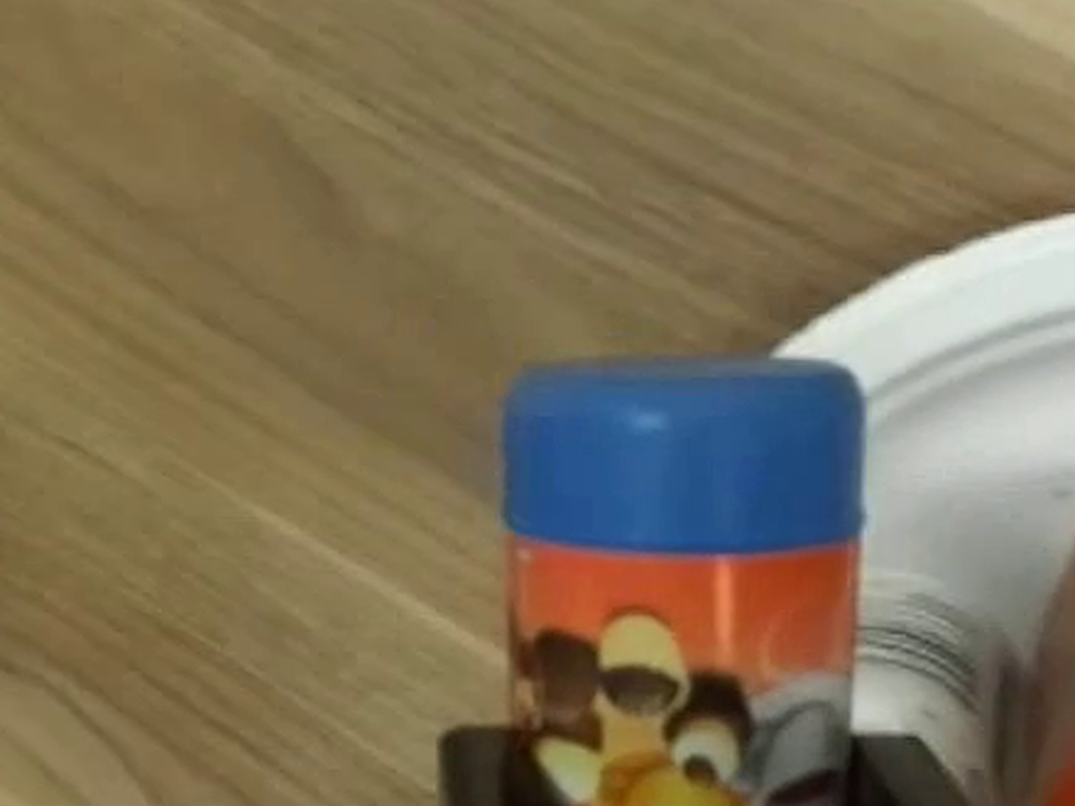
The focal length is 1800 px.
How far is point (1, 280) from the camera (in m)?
0.393
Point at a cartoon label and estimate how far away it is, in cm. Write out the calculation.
Pixel: (679, 650)
Endpoints: (532, 753), (843, 758)
Span in the image = √((843 - 532)² + (758 - 753)²) = 311 px
True span ≈ 2.8 cm
Depth = focal length · true span / span in the image = 1800 · 2.8 / 311 = 16.2 cm
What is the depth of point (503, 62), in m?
0.337
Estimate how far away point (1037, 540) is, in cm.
33.1
